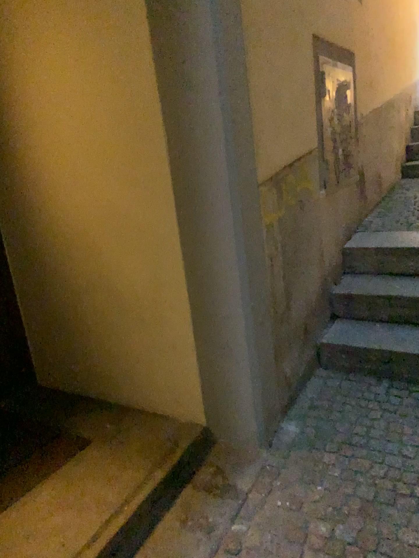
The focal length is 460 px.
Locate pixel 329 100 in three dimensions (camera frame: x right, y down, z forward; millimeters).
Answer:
(674, -962, 2568)

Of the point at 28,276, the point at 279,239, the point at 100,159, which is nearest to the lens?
the point at 100,159

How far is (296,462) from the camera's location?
182cm

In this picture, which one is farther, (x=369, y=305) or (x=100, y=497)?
(x=369, y=305)

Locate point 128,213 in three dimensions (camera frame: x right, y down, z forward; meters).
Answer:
(-0.32, -0.24, 1.88)

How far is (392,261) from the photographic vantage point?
275cm

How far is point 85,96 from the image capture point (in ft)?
5.98

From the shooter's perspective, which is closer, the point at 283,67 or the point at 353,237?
the point at 283,67

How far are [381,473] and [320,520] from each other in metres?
0.33

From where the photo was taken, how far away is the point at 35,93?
1.97 meters

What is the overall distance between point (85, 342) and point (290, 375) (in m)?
1.00

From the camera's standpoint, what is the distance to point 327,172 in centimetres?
258

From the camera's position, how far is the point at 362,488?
5.42 ft

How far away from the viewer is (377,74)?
360 centimetres

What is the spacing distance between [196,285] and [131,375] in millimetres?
629

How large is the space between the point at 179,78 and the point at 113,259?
2.61 feet

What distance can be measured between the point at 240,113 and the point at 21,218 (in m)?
1.22

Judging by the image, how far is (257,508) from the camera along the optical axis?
1.62 meters

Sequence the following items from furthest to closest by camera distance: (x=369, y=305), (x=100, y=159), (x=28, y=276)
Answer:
(x=369, y=305) → (x=28, y=276) → (x=100, y=159)

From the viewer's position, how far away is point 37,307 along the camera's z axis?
2.38 meters

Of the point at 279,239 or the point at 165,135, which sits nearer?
the point at 165,135

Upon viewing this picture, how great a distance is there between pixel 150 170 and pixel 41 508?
129 cm

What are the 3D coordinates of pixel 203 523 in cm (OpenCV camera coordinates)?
(-2, 86, 158)
